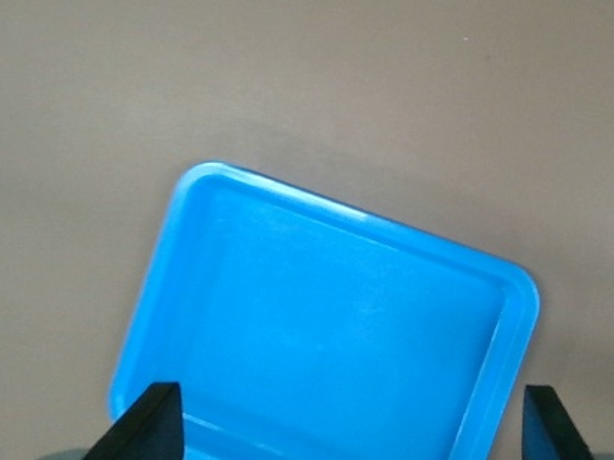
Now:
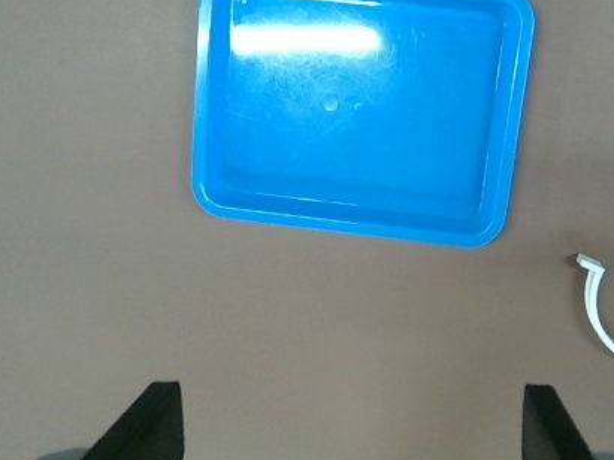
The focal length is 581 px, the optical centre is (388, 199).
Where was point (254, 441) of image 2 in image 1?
out of view
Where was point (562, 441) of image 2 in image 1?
on the gripper
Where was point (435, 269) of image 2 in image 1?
out of view
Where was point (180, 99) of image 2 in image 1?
[126, 288]
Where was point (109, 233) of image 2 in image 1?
[2, 416]
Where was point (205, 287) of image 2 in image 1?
out of view
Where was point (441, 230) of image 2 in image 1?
out of view
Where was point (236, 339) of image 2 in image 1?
out of view
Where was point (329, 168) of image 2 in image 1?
[272, 407]
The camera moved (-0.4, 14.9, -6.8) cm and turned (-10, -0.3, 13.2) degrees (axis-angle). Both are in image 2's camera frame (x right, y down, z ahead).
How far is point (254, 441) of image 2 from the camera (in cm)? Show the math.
In image 1: out of view, so can't triangulate
Estimated depth ≈ 69.6 cm
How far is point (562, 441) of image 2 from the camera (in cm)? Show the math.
In image 1: it moves with the camera, so can't triangulate
Estimated depth ≈ 12.0 cm
